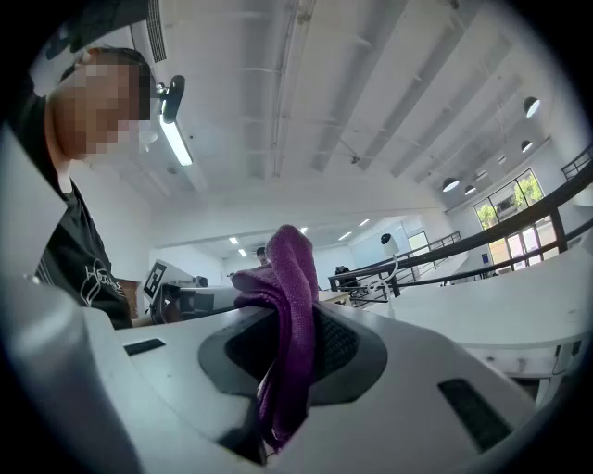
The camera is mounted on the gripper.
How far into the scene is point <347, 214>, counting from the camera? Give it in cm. Point <347, 214> sits about 362 cm away.
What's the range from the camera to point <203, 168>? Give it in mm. Point <203, 168> sits about 2411 mm away.
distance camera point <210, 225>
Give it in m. It's about 2.81 m away.
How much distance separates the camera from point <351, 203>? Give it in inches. Roughly 147 in from the viewpoint.
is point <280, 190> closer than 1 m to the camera No.
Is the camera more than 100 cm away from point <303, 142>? Yes.
